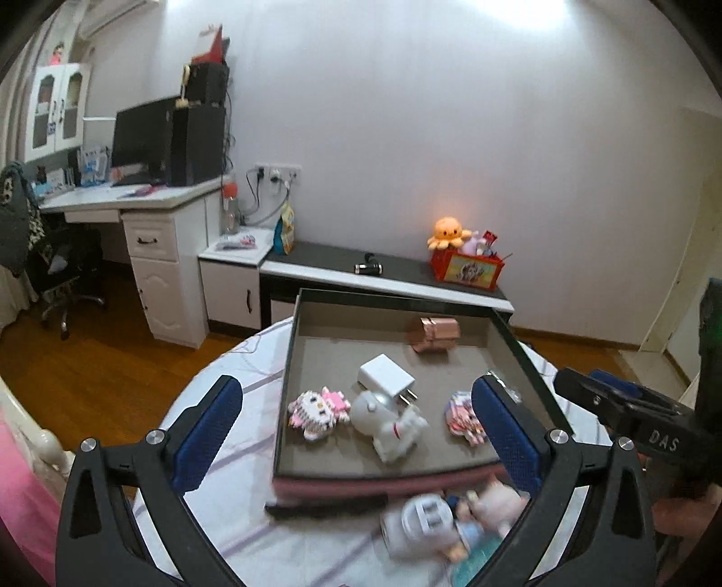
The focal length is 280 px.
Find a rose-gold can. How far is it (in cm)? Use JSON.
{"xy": [433, 334], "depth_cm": 33.9}
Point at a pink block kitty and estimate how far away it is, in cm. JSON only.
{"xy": [318, 411], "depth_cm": 22.6}
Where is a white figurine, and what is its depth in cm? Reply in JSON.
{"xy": [388, 425], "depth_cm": 20.8}
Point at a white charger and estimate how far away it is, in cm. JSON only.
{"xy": [384, 377], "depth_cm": 27.8}
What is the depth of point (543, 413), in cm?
23.7
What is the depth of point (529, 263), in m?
1.44
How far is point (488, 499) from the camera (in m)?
0.15
